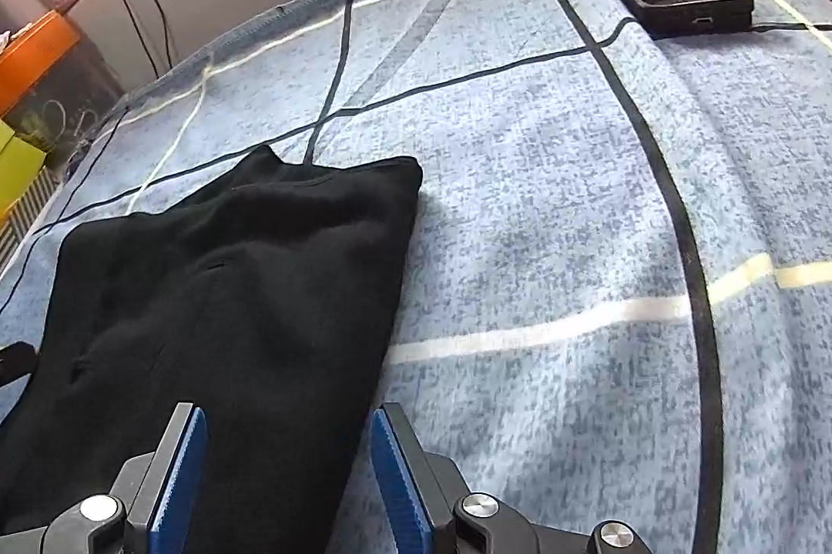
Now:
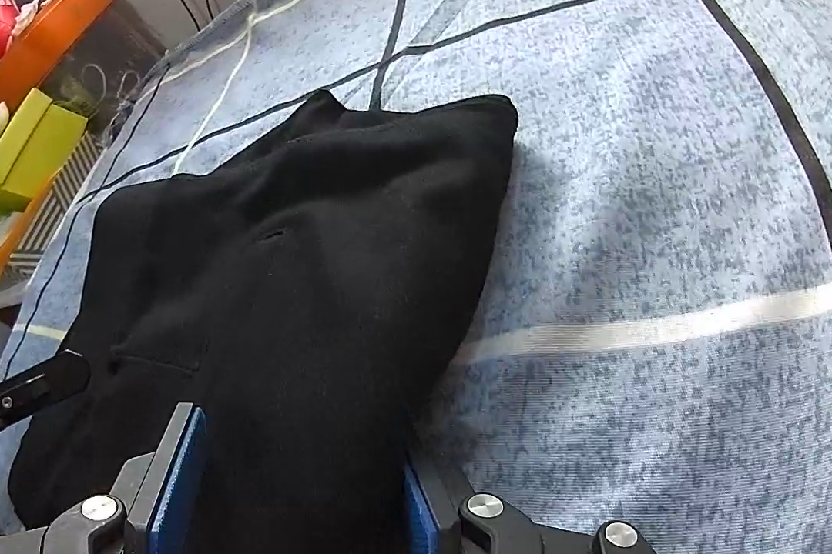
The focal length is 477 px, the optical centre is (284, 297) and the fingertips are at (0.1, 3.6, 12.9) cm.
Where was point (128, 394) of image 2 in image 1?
[87, 395]
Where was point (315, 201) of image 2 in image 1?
[253, 240]
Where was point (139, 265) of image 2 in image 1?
[98, 289]
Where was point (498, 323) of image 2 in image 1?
[397, 336]
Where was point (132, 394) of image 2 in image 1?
[91, 395]
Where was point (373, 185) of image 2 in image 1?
[303, 228]
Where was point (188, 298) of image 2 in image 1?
[144, 318]
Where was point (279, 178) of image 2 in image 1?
[222, 218]
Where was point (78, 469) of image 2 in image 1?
[39, 460]
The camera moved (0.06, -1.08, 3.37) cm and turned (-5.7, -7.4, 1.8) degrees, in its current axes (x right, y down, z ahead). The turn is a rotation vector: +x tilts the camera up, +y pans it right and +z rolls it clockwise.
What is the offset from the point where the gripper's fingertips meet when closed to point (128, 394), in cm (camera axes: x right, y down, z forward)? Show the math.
In image 1: (87, 395)
Lens distortion: too large to triangulate
Depth ≈ 17.4 cm
Right of the camera ≈ -6.0 cm
Down from the camera ≈ 3.7 cm
From the fingertips = (right, down, depth) − fingertips = (-6.0, 3.7, 17.4) − (0.1, 3.6, 12.9) = (-6.1, 0.1, 4.5) cm
Would closing now pinch that exact spot? no
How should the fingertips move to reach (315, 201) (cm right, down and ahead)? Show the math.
In image 1: (253, 240)
Lens distortion: too large to triangulate
Depth ≈ 16.3 cm
Right of the camera = (x − centre x) × depth ÷ focal length = (315 − 284) × 16.3 ÷ 477 = 1.1 cm
Down from the camera = (y − centre y) × depth ÷ focal length = (201 − 297) × 16.3 ÷ 477 = -3.3 cm
From the fingertips = (right, down, depth) − fingertips = (1.1, -3.3, 16.3) − (0.1, 3.6, 12.9) = (1.0, -6.9, 3.4) cm
Would closing now pinch that exact spot? no
